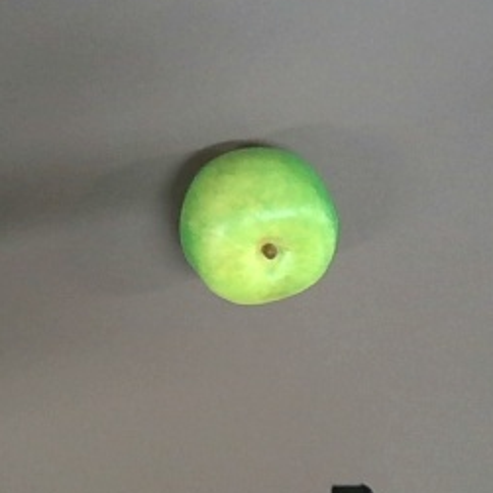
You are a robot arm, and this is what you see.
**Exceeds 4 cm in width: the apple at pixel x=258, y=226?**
yep

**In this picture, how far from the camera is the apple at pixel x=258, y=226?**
approximately 38 cm

